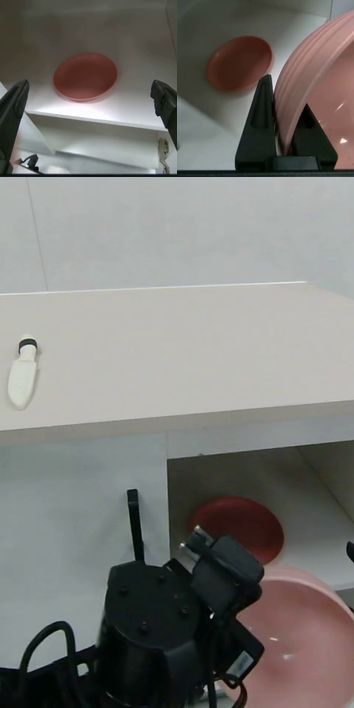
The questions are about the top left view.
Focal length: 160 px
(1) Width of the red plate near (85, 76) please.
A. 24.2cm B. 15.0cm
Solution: B. 15.0cm
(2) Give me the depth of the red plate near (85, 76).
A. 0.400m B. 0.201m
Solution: A. 0.400m
